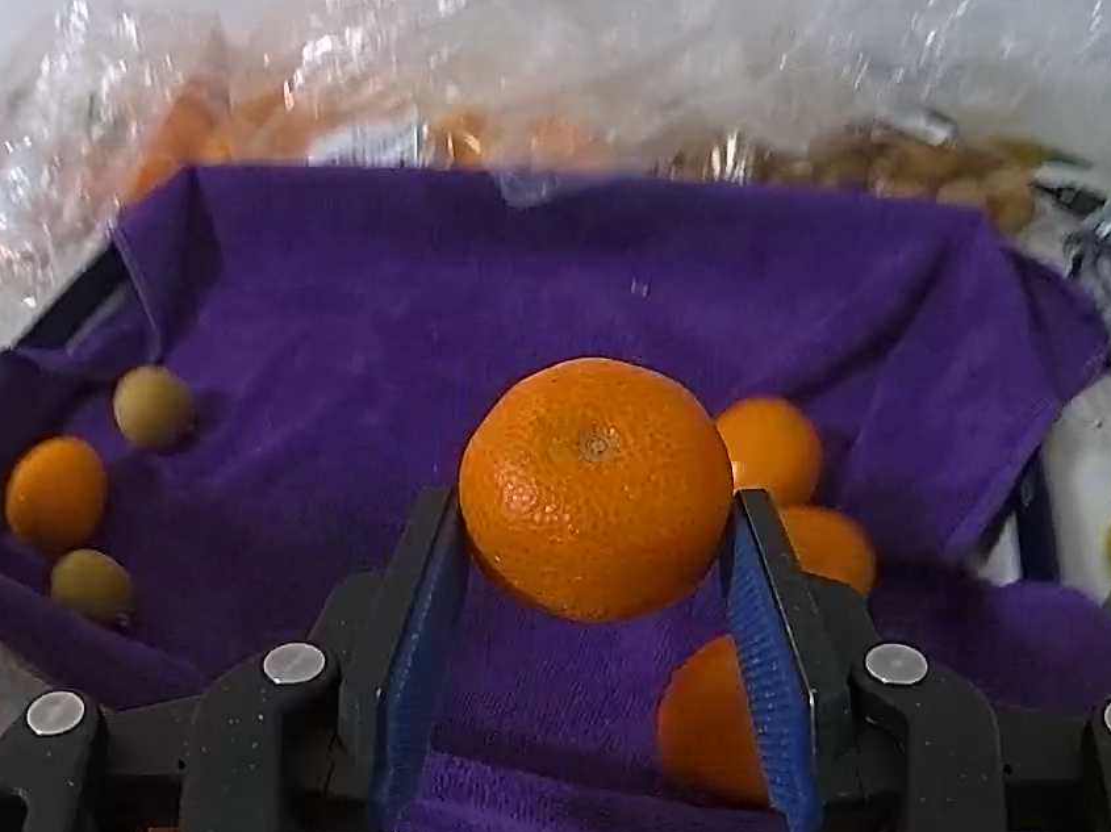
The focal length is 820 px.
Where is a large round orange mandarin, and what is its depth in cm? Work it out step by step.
Location: (596, 480)
Edges: (466, 449), (723, 530)
Apparent size = √((723 − 466)² + (530 − 449)²) = 269 px
Real size ≈ 3.7 cm
Distance from the camera = focal length × real size / apparent size = 820 × 3.7 / 269 = 11.3 cm
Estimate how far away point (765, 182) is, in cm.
27.6
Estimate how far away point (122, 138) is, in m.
0.323
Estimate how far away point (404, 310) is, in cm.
28.6
